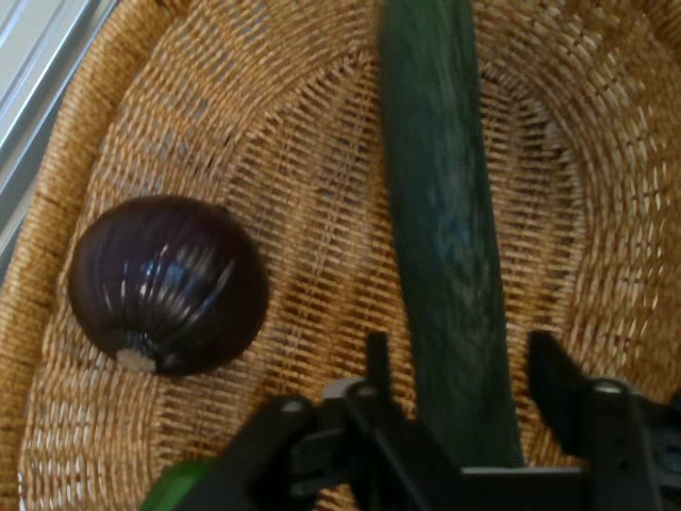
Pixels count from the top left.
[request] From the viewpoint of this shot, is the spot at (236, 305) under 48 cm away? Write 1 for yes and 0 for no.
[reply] 1
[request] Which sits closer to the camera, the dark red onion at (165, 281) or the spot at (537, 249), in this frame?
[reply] The dark red onion at (165, 281)
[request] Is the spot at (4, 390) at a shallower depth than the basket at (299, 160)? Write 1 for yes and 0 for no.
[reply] 1
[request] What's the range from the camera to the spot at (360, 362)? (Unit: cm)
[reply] Approx. 29.0 cm
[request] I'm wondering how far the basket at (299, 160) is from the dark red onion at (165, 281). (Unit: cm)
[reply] Approx. 10.2 cm
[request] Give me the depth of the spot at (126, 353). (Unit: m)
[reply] Approx. 0.254 m
